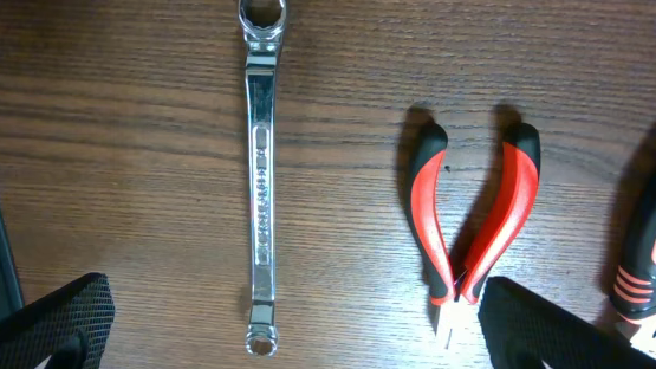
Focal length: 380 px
[request] In the wrist image, what vertical offset does the wrench have from the end effector's pointing axis?
[reply] up by 5.2 centimeters
[request] left or right of the jaws: the wrench
[reply] left
[request] What is the lateral distance, with direction, from the gripper tips to the pliers at [515, 199]?
[reply] right by 8.7 centimeters
[request] By how much should the gripper move forward to bring its tips level with the wrench?
[reply] 7.4 centimeters
